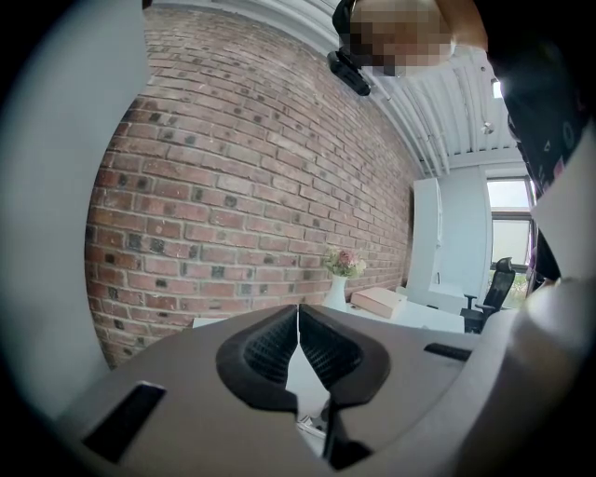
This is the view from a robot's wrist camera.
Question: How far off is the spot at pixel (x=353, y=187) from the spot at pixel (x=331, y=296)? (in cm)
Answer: Close to 63.0 centimeters.

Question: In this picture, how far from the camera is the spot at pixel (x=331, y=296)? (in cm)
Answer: Maybe 53.3 centimeters.

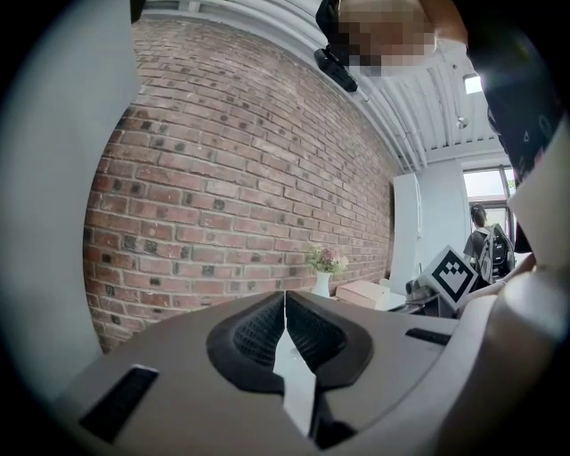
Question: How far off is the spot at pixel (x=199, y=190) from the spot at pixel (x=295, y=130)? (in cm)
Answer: Close to 58.0 centimeters.

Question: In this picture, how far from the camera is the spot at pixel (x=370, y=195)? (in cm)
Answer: Maybe 110.1 centimeters.

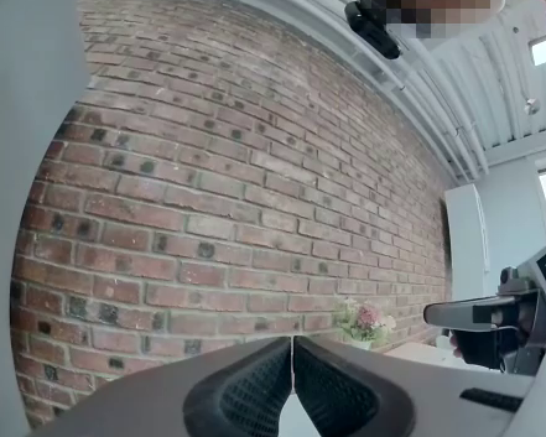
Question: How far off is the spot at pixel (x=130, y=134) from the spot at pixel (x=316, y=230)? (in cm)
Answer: Close to 62.7 centimeters.

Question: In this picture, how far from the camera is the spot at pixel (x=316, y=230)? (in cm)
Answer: Maybe 62.4 centimeters.

